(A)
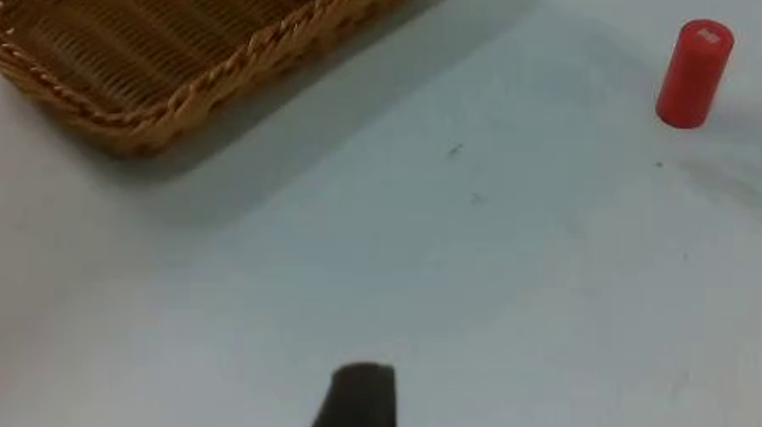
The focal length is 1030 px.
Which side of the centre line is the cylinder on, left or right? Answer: Right
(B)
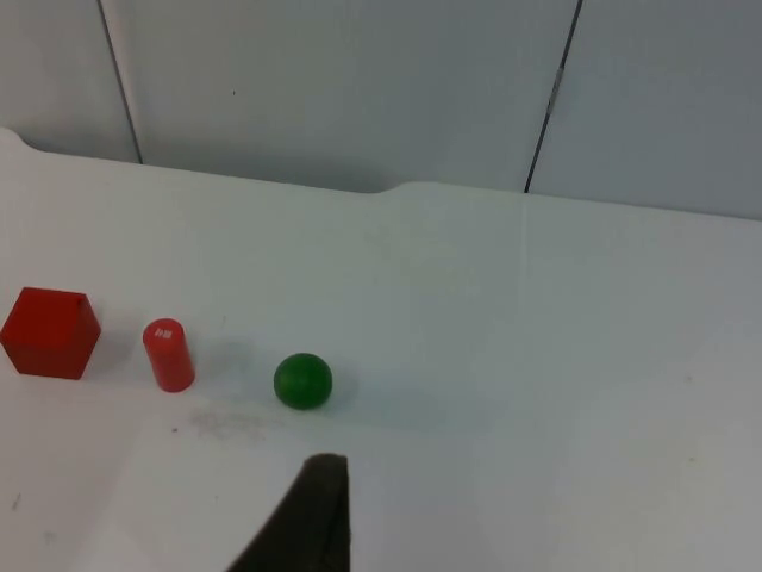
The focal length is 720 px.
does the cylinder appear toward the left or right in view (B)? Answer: Left
